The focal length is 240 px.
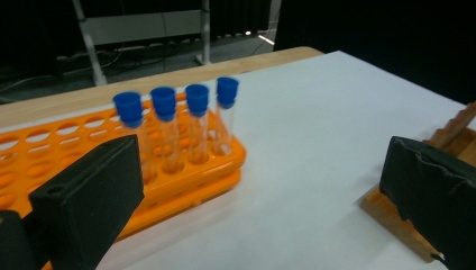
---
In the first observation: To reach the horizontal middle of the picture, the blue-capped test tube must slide right.
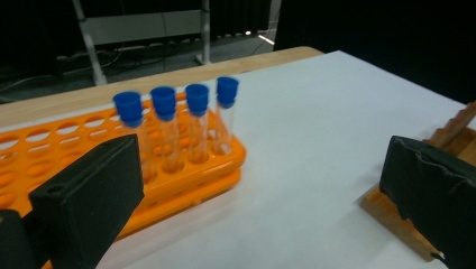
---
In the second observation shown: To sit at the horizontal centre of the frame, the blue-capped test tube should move right.
